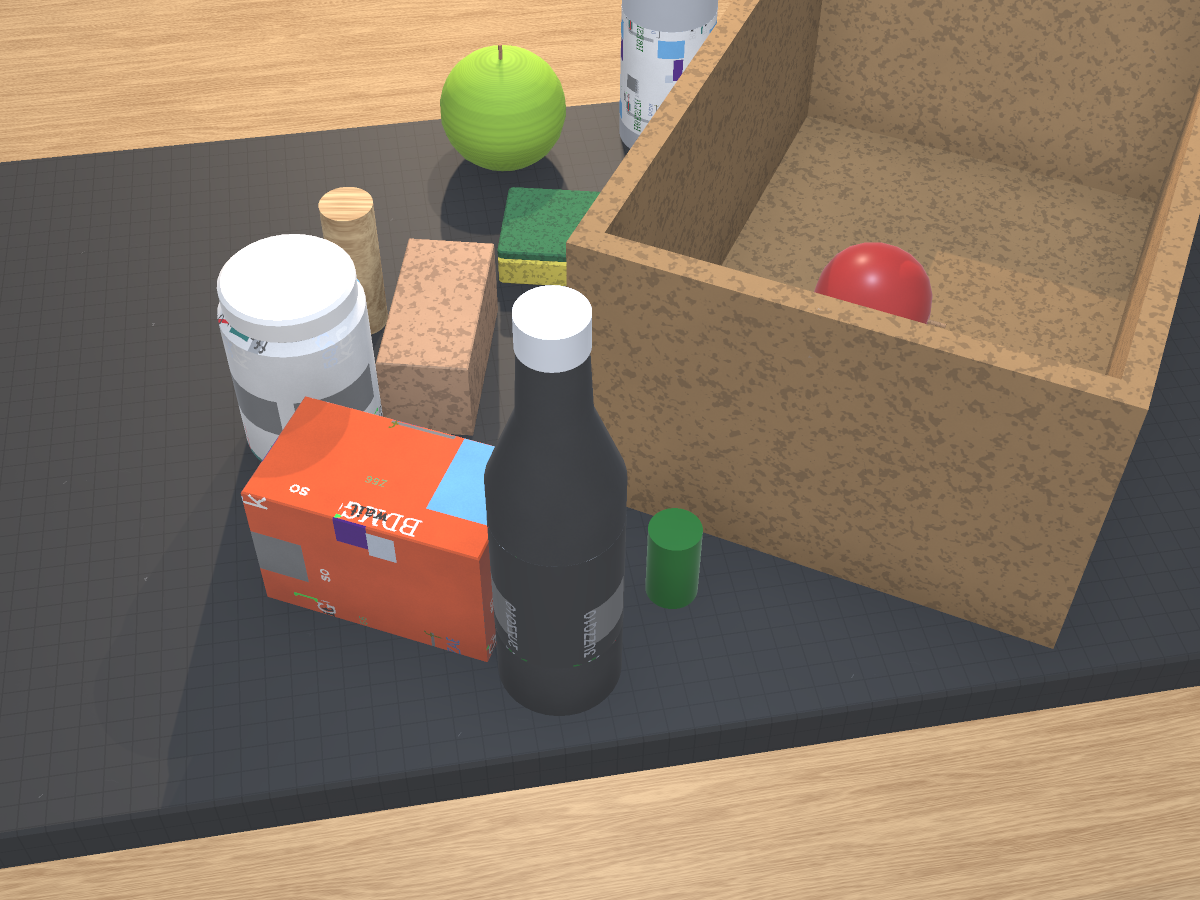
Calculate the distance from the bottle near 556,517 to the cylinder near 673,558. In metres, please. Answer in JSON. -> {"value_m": 0.131}
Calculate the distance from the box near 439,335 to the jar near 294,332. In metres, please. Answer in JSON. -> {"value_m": 0.100}
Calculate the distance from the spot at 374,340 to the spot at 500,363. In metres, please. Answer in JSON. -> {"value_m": 0.077}
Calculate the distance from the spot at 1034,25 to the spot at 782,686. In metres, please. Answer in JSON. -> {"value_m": 0.453}
